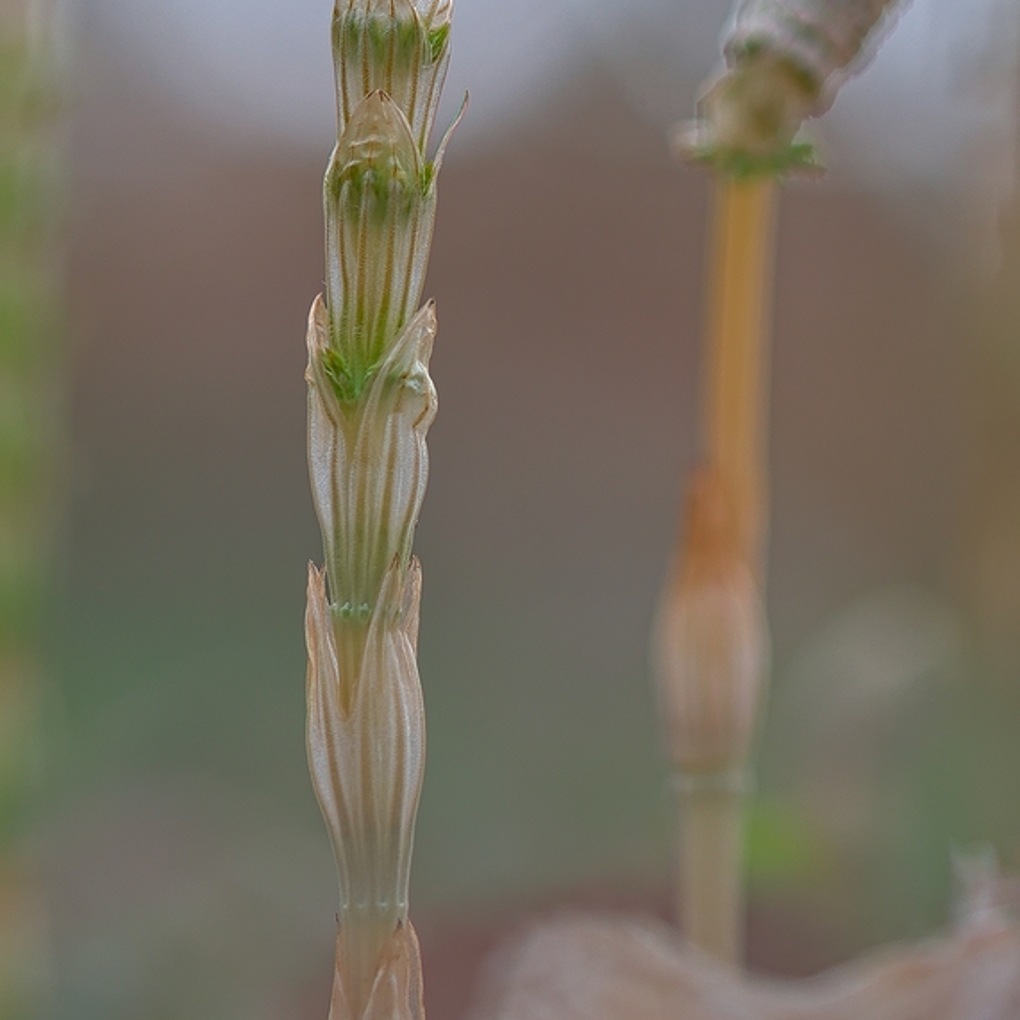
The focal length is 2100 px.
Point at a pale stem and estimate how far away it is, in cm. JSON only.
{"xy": [749, 533], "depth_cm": 15.3}
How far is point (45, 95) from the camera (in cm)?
23.0
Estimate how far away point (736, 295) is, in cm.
15.0
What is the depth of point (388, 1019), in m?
0.113
